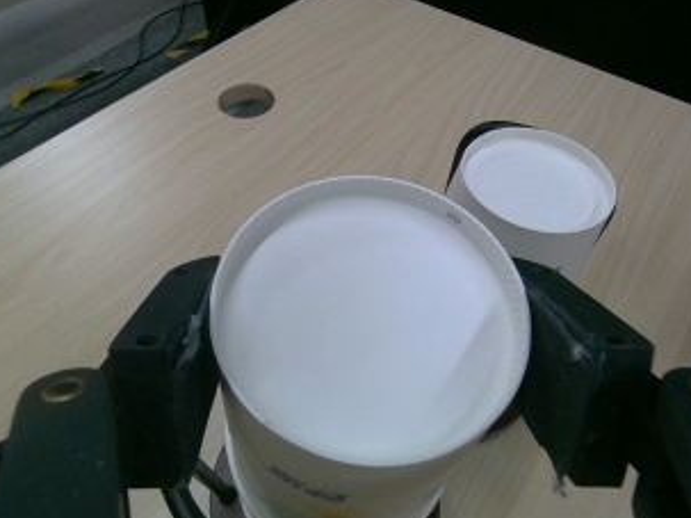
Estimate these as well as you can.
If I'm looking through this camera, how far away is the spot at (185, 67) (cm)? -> 44.8 cm
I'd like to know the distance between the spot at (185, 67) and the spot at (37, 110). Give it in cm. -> 120.3 cm
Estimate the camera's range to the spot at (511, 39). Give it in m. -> 0.507 m
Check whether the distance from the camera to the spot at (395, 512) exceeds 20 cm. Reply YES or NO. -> NO
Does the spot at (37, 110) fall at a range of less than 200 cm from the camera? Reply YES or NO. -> YES
